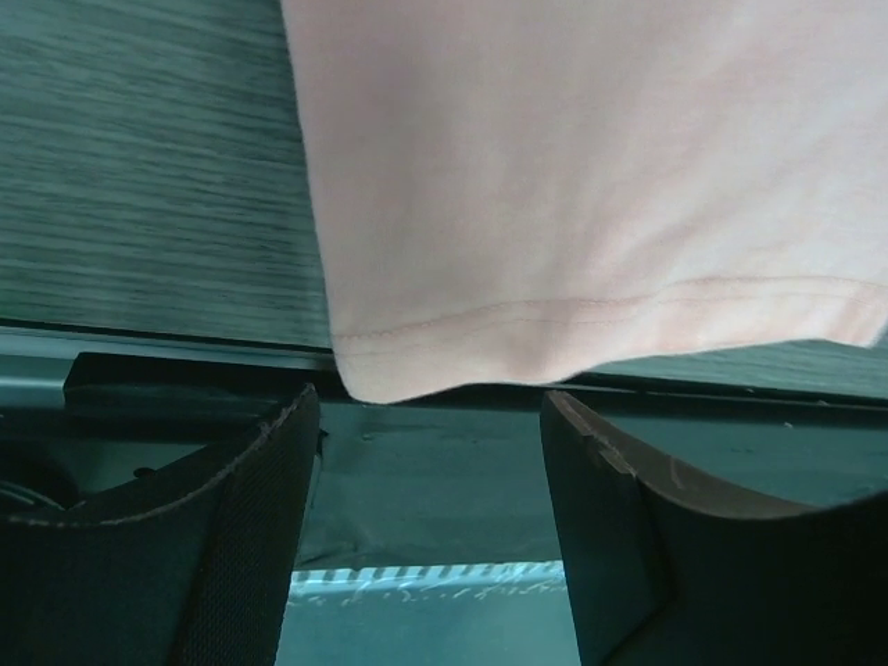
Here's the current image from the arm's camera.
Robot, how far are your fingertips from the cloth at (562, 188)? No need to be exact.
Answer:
It measures 7 centimeters.
